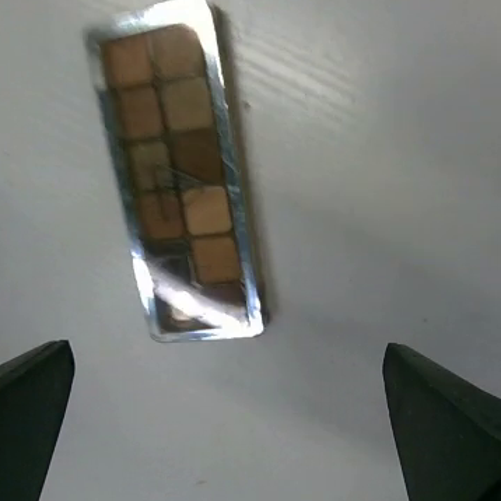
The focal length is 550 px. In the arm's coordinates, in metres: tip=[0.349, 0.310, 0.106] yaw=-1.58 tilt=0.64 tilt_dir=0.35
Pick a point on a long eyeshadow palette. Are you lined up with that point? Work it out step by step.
Long eyeshadow palette: at (157, 55)
Spot straight below the gripper: (285, 278)
Gap right in the picture: about -0.049 m
Gap up in the picture: about 0.087 m
Picture right, in the arm's axes = (cos(yaw), sin(yaw)) = (cos(-1.58), sin(-1.58)) = (-0.009, -1.000)
Picture up, in the arm's axes = (-sin(yaw), cos(yaw)) = (1.000, -0.009)
Move = gap right * picture right + gap up * picture up = -0.049 * (-0.009, -1.000) + 0.087 * (1.000, -0.009) = (0.087, 0.048) m
Goal = tip + move = (0.349, 0.310) + (0.087, 0.048) = (0.436, 0.358) m
Distance to move = sqrt(0.087^2 + 0.048^2) = 0.099 m
Lined up (within 0.02 m)? 0.099 >= 0.02, so no
